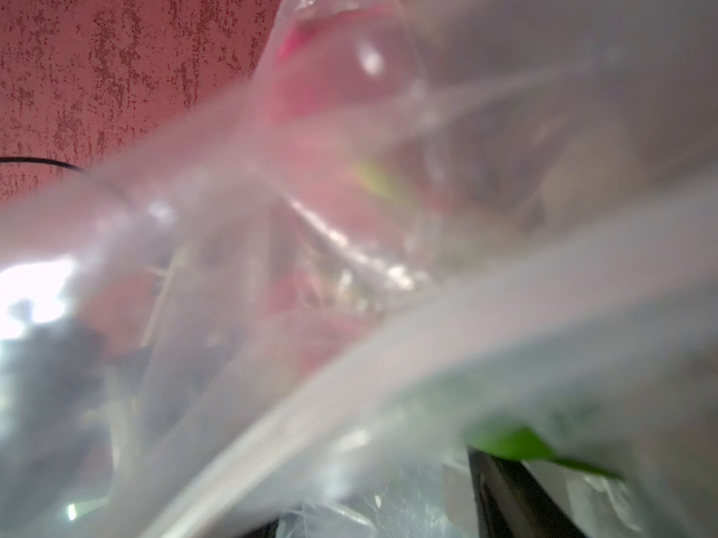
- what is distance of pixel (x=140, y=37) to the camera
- around 472 mm
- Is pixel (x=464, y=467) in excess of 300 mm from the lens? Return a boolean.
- false
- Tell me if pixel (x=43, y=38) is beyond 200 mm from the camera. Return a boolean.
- true
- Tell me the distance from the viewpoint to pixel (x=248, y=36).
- around 515 mm
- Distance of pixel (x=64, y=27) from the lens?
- around 443 mm
